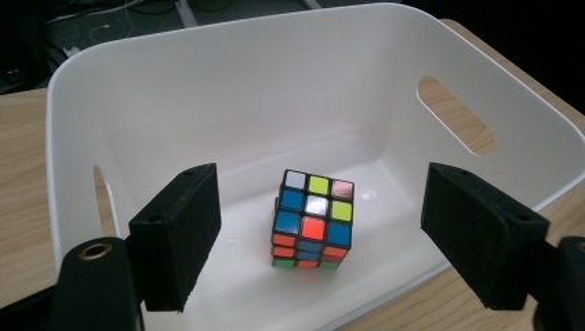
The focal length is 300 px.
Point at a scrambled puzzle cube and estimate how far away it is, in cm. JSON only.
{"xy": [313, 208], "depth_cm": 21.8}
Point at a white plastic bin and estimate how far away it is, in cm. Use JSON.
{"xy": [266, 94], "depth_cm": 25.0}
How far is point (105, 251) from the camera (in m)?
0.06
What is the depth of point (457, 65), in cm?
22.4
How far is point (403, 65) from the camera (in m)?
0.27
